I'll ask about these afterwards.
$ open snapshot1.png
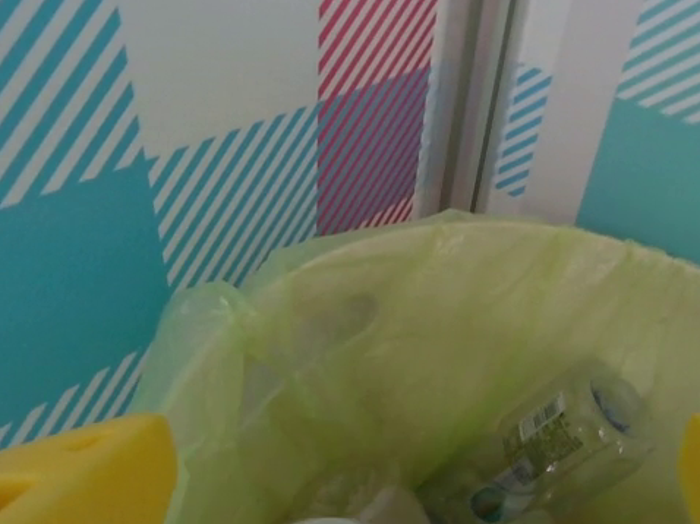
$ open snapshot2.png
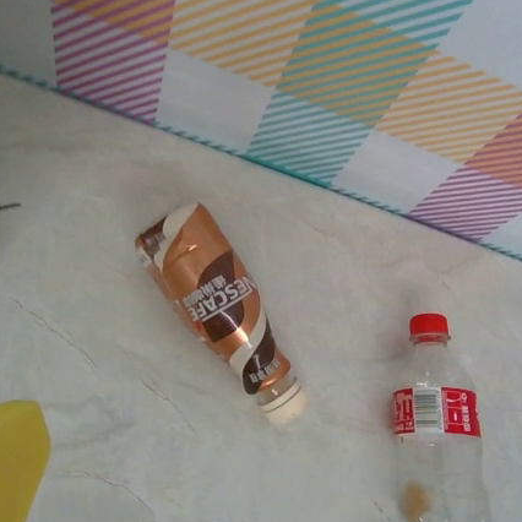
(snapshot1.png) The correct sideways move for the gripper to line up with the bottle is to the right.
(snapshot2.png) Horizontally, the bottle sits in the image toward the right.
